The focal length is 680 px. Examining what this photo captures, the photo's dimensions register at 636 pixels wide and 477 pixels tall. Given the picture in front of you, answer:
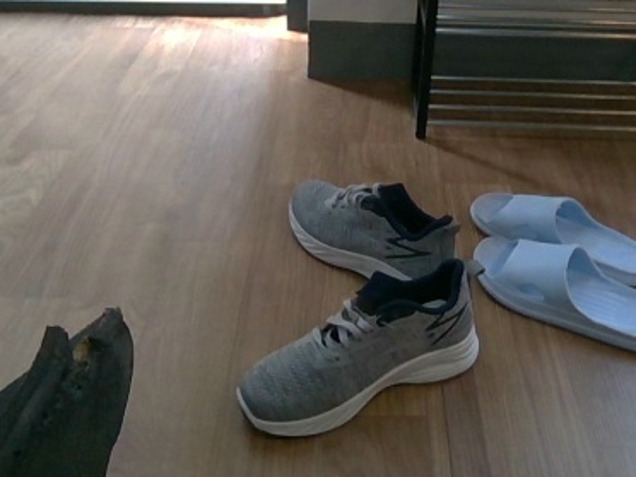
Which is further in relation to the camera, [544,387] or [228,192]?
[228,192]

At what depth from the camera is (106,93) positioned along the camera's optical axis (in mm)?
1303

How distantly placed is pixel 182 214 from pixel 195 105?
35.5 centimetres

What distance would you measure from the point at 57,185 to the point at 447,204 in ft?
1.92

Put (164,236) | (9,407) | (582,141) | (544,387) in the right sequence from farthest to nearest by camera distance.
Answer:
(582,141), (164,236), (544,387), (9,407)

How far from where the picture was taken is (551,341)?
0.77 meters

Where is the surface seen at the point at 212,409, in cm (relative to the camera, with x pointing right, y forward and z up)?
(-10.6, 71.1, -17.3)

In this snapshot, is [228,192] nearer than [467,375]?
No

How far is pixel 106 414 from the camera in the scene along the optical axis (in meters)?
0.09

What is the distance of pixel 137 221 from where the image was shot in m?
0.96

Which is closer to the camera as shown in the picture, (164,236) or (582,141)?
(164,236)

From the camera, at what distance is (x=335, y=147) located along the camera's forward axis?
3.676 feet

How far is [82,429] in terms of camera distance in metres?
0.09

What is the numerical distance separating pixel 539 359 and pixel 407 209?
23.2 centimetres

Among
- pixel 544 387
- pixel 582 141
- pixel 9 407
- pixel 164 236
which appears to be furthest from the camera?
pixel 582 141

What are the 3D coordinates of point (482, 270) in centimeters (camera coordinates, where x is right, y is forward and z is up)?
(20.5, 84.4, -3.9)

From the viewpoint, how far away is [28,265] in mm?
887

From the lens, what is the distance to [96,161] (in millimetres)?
1095

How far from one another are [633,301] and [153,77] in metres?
0.99

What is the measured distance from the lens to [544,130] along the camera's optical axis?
3.832 feet

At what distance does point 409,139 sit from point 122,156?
47.5 cm

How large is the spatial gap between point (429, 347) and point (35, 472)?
631 mm

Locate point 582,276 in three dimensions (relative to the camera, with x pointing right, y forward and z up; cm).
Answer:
(31.7, 81.1, -4.5)
